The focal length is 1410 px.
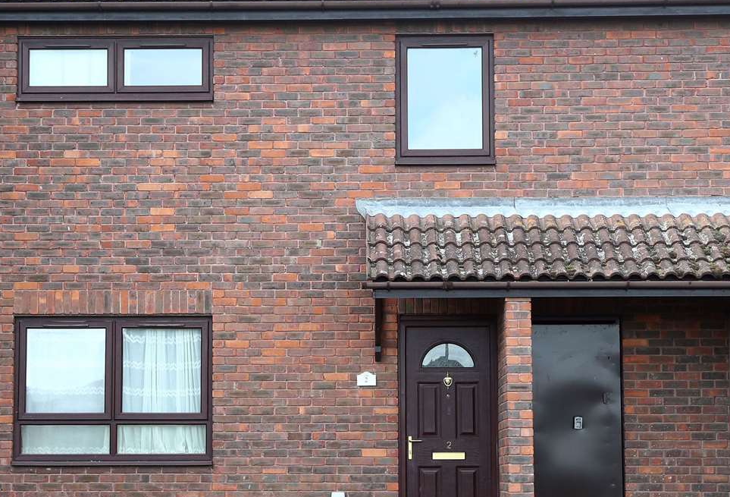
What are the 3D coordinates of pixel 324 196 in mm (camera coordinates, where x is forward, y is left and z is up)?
(14115, 404, 526)

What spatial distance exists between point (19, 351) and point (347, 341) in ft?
10.7

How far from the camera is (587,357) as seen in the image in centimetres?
1412

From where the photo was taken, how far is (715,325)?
14119 millimetres

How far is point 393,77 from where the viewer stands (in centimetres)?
1429

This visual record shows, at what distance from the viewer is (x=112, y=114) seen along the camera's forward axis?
14160mm

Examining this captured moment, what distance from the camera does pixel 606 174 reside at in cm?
1424

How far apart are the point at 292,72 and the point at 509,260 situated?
307 cm

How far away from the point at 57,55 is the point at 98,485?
4384mm

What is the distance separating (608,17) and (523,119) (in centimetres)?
135

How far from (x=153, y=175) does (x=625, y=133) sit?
4.79 metres

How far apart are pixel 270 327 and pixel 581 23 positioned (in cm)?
444

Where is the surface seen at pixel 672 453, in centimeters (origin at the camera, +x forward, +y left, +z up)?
(1399, -302, -201)

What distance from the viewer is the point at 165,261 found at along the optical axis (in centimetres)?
1400

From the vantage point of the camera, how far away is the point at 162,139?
46.4 ft

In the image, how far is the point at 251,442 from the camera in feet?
45.2

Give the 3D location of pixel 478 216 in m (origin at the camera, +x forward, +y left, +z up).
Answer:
(13.77, -1.11, 0.31)

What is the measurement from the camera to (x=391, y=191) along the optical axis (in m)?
14.2
